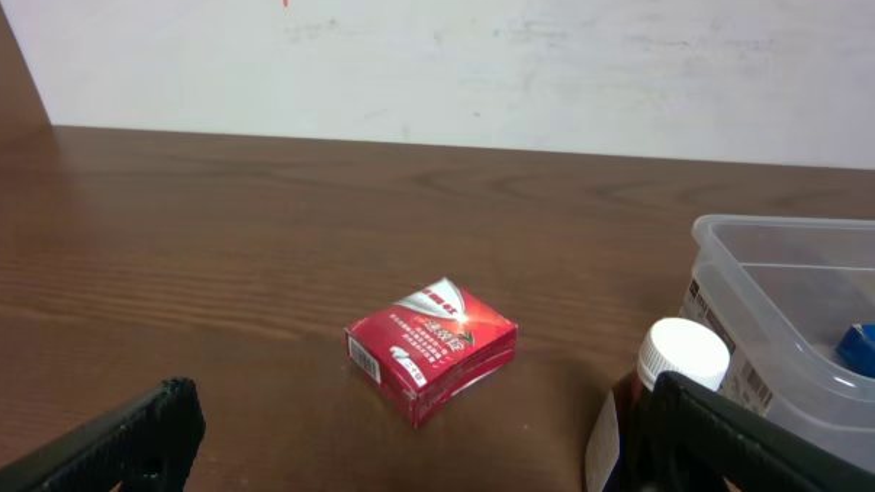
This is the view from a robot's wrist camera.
Checking the container seen at [790, 382] against the bottle, the one nearer my gripper is the bottle.
The distance between the lens and the small red box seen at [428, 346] is 28 centimeters.
